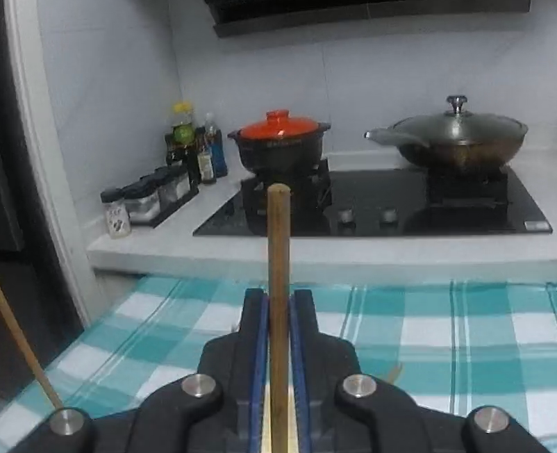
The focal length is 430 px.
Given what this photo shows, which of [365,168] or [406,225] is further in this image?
[365,168]

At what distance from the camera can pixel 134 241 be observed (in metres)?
0.941

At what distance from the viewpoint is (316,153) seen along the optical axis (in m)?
1.002

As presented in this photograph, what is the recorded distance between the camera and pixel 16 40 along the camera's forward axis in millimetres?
689

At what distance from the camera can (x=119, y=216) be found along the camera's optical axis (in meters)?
0.941

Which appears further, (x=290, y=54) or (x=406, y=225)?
(x=290, y=54)

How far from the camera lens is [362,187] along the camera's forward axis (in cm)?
106.3

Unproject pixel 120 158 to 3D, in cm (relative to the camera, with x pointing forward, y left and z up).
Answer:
(104.0, 40.8, 17.1)

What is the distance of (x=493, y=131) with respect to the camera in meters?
0.782

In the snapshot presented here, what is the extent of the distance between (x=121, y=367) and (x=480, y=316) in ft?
1.854

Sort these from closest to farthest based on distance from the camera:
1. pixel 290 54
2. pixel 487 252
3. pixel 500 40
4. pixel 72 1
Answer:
pixel 487 252, pixel 72 1, pixel 500 40, pixel 290 54

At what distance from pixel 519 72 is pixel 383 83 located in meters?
0.399

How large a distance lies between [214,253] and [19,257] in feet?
1.809

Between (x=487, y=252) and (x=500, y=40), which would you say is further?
(x=500, y=40)

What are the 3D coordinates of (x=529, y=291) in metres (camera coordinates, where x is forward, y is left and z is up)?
(0.632, -0.425, -0.119)

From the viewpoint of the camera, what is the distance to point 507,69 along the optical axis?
100.5cm

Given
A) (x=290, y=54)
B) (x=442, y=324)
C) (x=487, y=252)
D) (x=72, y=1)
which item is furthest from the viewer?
(x=290, y=54)

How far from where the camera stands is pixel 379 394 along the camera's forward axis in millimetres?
75

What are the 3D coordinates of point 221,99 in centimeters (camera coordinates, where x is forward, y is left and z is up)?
(129.5, 18.1, 39.7)

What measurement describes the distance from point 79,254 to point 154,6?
2.520ft

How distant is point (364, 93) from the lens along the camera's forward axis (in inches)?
45.79

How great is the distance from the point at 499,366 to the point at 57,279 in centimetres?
90.8

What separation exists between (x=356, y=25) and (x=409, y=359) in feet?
2.994
